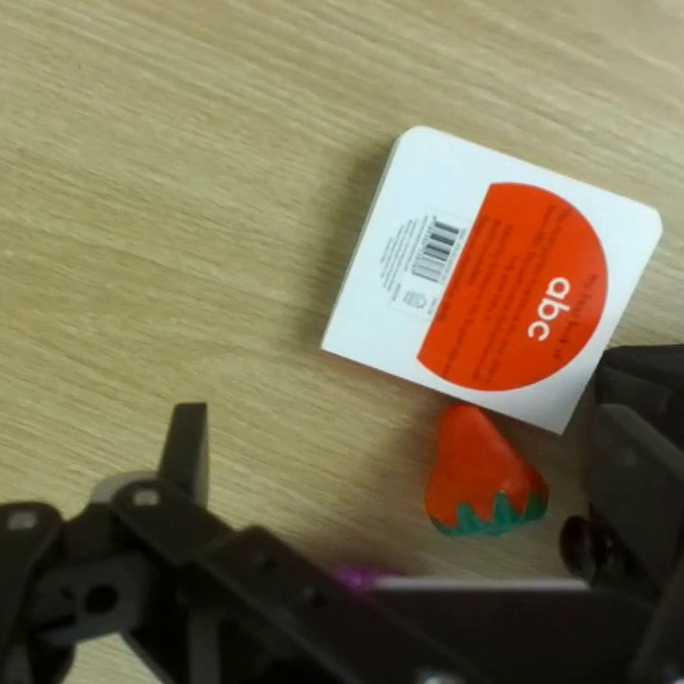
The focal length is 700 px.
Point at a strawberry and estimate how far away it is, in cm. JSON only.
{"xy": [481, 467], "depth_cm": 25.1}
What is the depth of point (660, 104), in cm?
26.4
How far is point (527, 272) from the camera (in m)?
0.26
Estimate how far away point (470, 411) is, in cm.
27.0
